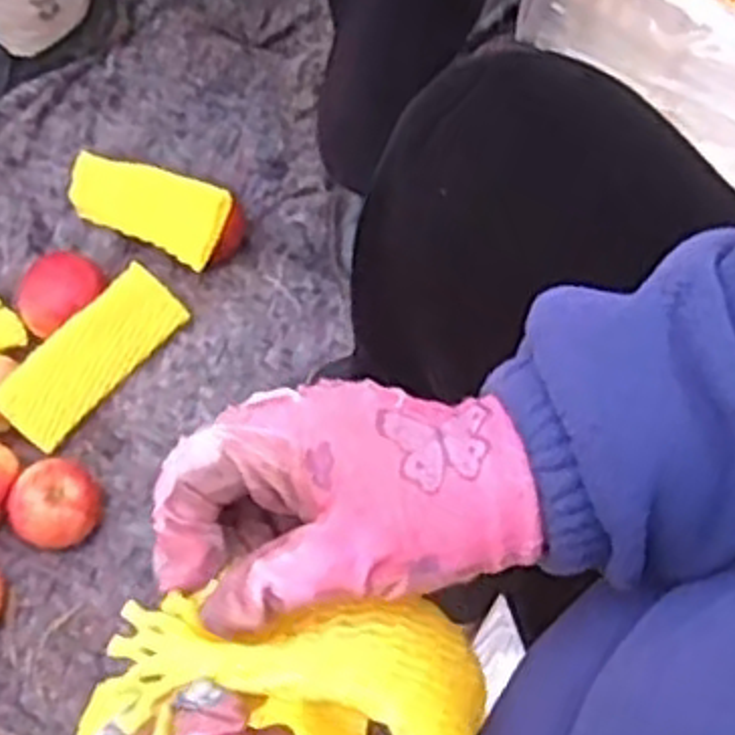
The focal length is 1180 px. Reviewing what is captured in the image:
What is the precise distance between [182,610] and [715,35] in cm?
53.4

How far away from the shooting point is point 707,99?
2.492ft

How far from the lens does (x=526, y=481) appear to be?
34.6cm

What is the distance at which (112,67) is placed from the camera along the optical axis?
3.542ft

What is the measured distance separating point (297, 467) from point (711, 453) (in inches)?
4.77

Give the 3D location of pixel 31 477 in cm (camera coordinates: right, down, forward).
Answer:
(-24.4, 8.2, 87.9)

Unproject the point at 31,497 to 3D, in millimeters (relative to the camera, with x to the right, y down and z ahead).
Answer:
(-243, 96, 874)

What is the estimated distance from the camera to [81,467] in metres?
0.918

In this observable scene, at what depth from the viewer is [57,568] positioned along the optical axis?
904 millimetres

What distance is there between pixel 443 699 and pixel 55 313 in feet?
2.183

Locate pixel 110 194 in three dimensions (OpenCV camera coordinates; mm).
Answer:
(-205, -137, 973)

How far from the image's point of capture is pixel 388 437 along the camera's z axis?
1.143 feet

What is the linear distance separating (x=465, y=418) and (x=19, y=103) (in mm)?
805

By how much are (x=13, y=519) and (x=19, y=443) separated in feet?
0.218

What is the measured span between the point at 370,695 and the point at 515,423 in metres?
0.092

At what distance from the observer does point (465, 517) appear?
0.346 m

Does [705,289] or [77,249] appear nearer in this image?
[705,289]

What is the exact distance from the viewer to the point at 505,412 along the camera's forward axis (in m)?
0.361

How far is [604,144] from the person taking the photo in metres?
0.539
